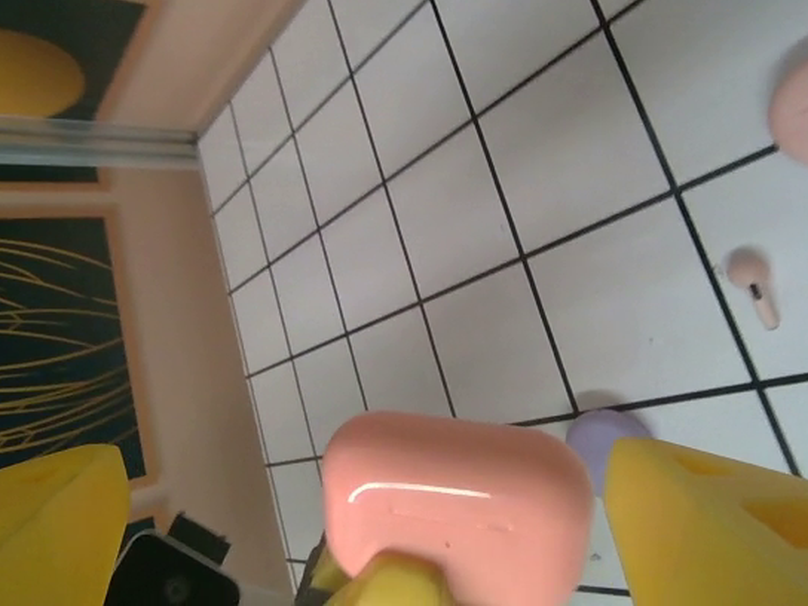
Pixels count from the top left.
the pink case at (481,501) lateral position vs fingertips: 0.025 meters right
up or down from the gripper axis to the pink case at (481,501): down
